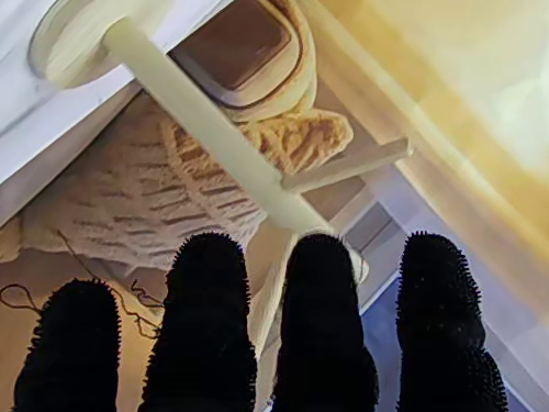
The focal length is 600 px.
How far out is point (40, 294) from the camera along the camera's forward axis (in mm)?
507

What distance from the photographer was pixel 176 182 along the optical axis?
0.53 metres

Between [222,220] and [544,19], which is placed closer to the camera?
[222,220]

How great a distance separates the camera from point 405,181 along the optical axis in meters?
0.55

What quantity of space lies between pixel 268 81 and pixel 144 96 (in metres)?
0.11

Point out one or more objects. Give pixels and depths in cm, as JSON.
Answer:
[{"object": "peg stand", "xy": [104, 14], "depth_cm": 30.0}]

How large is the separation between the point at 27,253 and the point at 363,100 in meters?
0.33

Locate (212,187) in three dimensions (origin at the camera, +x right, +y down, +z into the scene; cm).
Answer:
(-5.4, -1.7, 53.5)

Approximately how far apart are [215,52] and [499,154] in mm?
287

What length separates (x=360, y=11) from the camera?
58.1cm

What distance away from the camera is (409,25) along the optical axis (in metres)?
0.58

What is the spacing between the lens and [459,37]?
1.926 ft

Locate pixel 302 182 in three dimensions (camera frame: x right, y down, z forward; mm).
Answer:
(15, -12, 309)

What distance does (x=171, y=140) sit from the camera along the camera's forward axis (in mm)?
542

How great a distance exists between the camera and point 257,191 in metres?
0.31

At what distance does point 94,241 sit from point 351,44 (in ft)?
0.97
